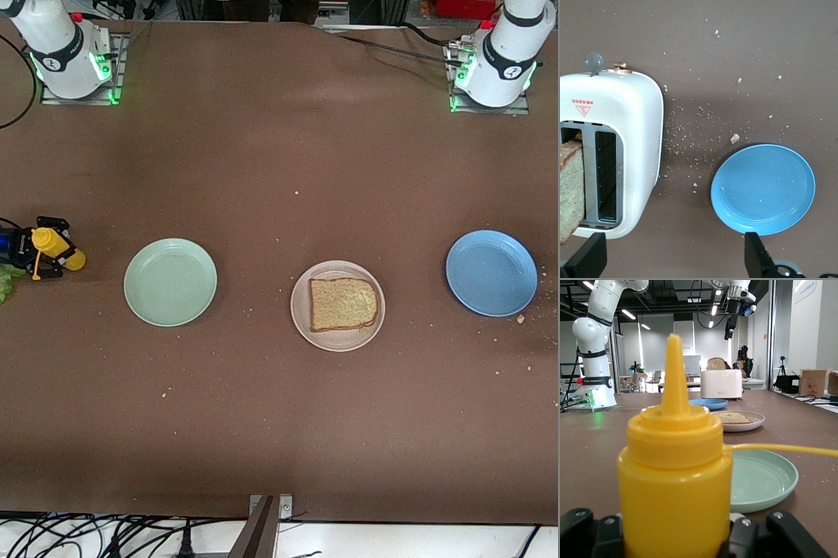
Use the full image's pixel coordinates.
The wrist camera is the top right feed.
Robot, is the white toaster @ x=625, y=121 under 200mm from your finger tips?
Yep.
